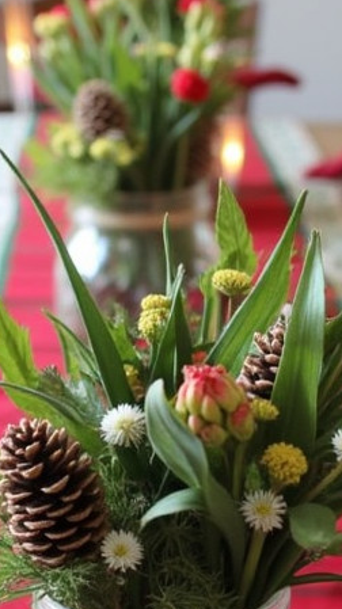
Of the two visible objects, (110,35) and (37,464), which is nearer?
(37,464)

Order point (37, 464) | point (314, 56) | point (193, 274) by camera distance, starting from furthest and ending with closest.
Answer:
point (314, 56), point (193, 274), point (37, 464)

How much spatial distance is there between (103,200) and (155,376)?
60cm

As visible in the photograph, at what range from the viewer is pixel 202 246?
1.27 metres

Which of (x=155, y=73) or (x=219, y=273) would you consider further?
(x=155, y=73)

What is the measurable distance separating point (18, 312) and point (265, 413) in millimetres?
850

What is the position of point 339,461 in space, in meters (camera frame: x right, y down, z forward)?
(0.07, 0.06, 0.51)

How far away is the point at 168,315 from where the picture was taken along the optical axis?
1.87 ft

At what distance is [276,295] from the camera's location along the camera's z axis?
0.57 meters

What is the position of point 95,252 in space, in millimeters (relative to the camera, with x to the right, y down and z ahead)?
(-69, -47, 1203)

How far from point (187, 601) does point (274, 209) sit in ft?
3.77

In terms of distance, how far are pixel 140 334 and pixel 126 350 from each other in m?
0.01

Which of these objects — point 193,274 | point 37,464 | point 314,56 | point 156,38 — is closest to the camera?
point 37,464

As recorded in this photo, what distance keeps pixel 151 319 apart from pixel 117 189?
0.67m

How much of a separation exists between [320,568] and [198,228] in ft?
1.52

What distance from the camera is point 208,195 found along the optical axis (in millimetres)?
1276

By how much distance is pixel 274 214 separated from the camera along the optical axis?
1616mm

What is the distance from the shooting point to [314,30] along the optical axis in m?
3.64

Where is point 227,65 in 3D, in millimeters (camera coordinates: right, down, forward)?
(56, -239, 1341)

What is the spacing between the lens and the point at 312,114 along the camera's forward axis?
3.72 meters

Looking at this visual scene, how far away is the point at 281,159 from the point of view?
1908 mm

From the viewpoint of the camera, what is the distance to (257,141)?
6.59ft

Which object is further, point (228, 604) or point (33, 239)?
point (33, 239)
